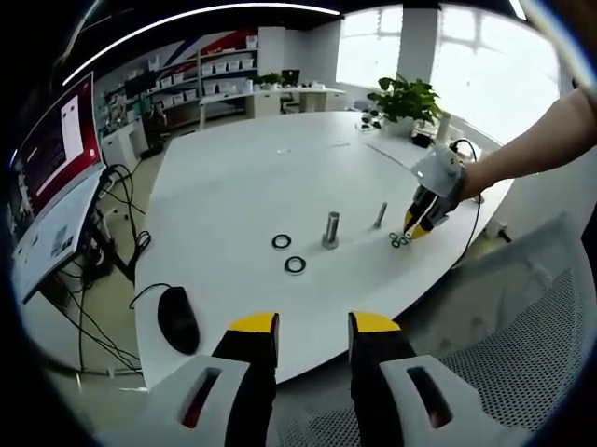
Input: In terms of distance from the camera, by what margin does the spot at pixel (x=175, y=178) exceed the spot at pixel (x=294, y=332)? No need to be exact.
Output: 11 inches
